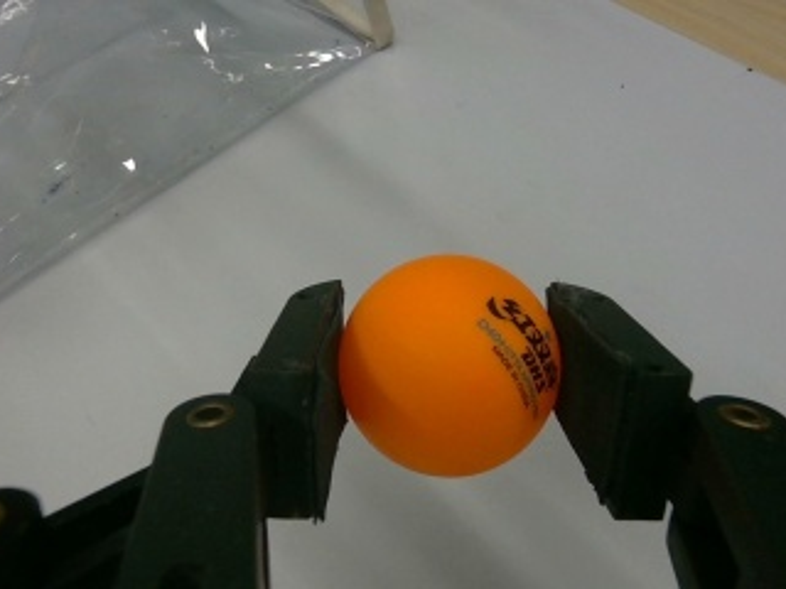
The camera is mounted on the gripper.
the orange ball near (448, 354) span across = 33 mm.
